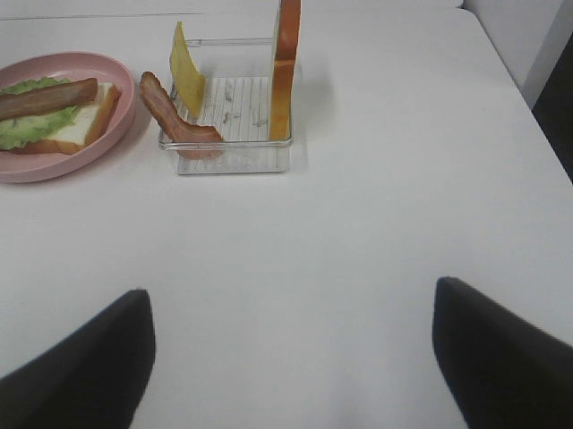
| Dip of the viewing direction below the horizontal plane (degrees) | 52 |
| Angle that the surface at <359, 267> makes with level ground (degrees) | 0 |
